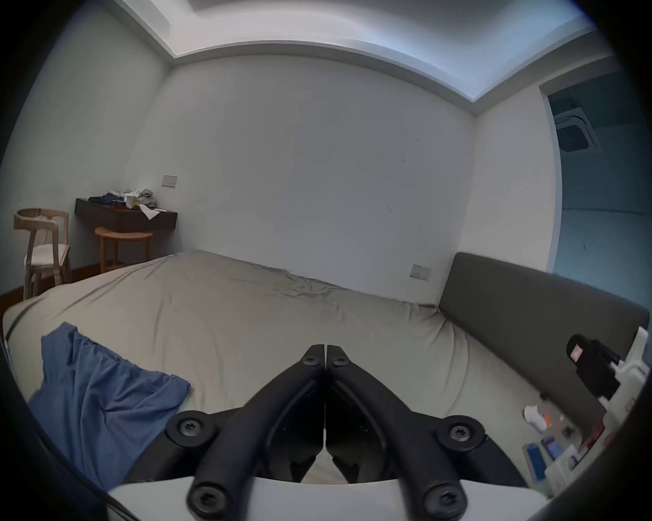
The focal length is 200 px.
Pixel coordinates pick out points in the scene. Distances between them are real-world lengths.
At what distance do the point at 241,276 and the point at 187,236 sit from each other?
2.521 ft

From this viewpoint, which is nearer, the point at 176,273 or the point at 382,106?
the point at 176,273

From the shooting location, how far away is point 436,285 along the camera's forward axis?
1.46 m

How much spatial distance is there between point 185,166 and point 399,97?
1894 millimetres

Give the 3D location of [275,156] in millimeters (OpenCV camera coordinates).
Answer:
(-369, -759, 1295)

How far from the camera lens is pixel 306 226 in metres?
1.39

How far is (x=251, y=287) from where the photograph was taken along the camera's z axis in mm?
998

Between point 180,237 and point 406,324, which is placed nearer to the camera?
point 406,324

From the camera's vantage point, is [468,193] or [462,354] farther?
[468,193]

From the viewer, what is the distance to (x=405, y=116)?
1.24 meters

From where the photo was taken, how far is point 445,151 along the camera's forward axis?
1284 mm

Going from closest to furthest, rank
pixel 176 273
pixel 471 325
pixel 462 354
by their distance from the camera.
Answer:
pixel 462 354 → pixel 176 273 → pixel 471 325

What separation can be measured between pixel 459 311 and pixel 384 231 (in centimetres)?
80.2

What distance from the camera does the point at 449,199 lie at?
1.35 meters

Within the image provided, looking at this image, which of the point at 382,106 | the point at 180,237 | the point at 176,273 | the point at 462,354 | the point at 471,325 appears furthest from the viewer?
the point at 180,237

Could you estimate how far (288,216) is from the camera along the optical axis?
1372 millimetres

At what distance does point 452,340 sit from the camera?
0.90 m

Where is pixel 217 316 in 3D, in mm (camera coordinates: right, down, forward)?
(-398, 207, 636)

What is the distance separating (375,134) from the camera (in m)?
1.27

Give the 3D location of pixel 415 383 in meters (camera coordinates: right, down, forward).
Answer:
(0.291, 0.406, 0.526)

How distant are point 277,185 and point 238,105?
2.759 feet

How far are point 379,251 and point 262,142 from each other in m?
1.21

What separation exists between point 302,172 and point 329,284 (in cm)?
83.5
